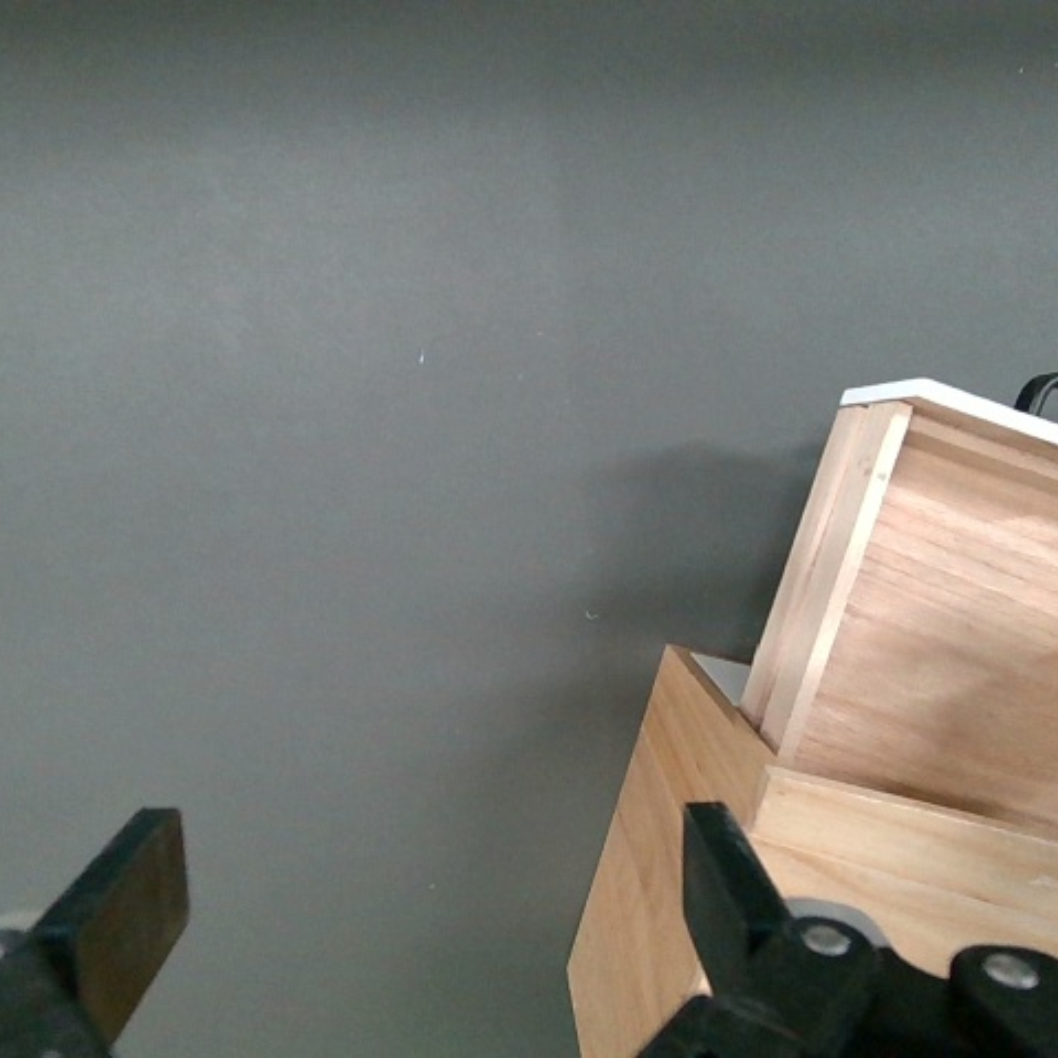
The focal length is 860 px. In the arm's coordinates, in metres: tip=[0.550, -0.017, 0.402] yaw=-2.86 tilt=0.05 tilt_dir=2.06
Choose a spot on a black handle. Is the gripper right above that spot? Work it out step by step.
Black handle: pixel (1041, 386)
Spot straight below the gripper: (470, 548)
Error right in the image ≈ 0.285 m
Error up in the image ≈ 0.096 m
Image right, in the arm's axes = (cos(yaw), sin(yaw)) = (cos(-2.86), sin(-2.86)) = (-0.961, -0.278)
Image up, in the arm's axes = (-sin(yaw), cos(yaw)) = (0.278, -0.961)
Move = error right · image right + error up · image up = 0.285 · (-0.961, -0.278) + 0.096 · (0.278, -0.961) = (-0.247, -0.171) m
New position = tip + move = (0.550, -0.017) + (-0.247, -0.171) = (0.303, -0.188) m
Length of the move = √((-0.247)² + (-0.171)²) = 0.300 m
Lined up (within 0.02 m)? 0.300 ≥ 0.02, so no
